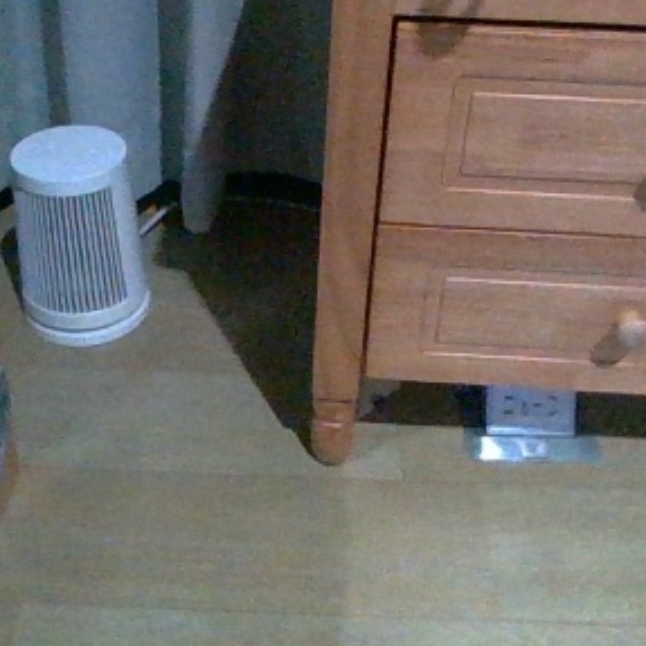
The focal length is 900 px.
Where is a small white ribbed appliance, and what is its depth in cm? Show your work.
Location: (82, 255)
Opposite edges: (58, 127), (94, 342)
Size in pixels = √((94 - 58)² + (342 - 127)²) = 218 px
Actual size ≈ 21.6 cm
Depth = focal length × actual size / size in pixels = 900 × 21.6 / 218 = 89.2 cm
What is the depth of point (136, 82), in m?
0.897
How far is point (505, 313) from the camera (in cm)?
65.9
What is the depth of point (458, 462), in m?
0.756
